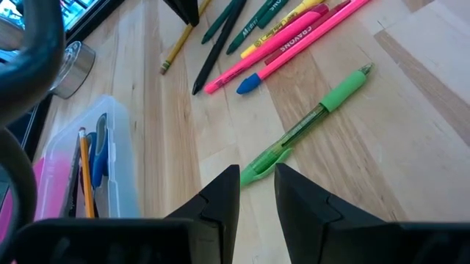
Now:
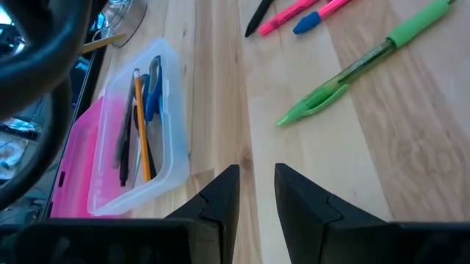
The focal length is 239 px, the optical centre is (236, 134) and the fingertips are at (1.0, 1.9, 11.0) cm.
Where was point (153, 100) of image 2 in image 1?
[100, 163]
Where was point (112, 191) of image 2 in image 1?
out of view
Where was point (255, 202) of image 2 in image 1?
out of view
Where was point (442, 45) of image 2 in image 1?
[366, 111]
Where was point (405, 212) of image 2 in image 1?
out of view
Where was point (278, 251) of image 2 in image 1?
out of view
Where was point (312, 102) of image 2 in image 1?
[260, 166]
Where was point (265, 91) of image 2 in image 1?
[214, 153]
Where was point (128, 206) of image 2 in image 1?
out of view
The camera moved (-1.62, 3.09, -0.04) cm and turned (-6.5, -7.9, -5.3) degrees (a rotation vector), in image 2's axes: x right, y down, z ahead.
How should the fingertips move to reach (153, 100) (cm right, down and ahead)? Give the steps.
In image 1: (100, 163)
Lens distortion: small
Without the rotation = (100, 163) rotated by (6.5, 7.9, 5.3) degrees = (140, 124)
Parallax in y = 124 - 100 = 24 px
Pixels from centre = 124 - 134 = -10 px
Depth = (focal length * move down - pixels from centre * move ahead) / parallax = (239 * 3.09 - (-10) * (-0.04)) / 24 = (738.51 - 0.4) / 24 = 738.11 / 24 = 30.8 cm
Right of the camera = (x - centre x) * depth / focal length = (153 - 236) * 30.8 / 239 = -10.7 cm
Down from the camera = (y - centre y) * depth / focal length = (100 - 134) * 30.8 / 239 = -4.4 cm
From the fingertips = (right, down, depth) - fingertips = (-10.7, -4.4, 30.8) - (1.0, 1.9, 11.0) = (-11.7, -6.3, 19.8) cm
If I closed now, would that point be between the fingertips? no
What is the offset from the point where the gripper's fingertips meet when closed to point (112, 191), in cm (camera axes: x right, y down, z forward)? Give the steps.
In image 1: out of view, so can't triangulate
Estimated depth ≈ 28.6 cm
Right of the camera ≈ -15.0 cm
Down from the camera ≈ 6.8 cm
From the fingertips = (right, down, depth) - fingertips = (-15.0, 6.8, 28.6) - (1.0, 1.9, 11.0) = (-16.0, 4.9, 17.6) cm
If I closed now, would that point be between the fingertips? no
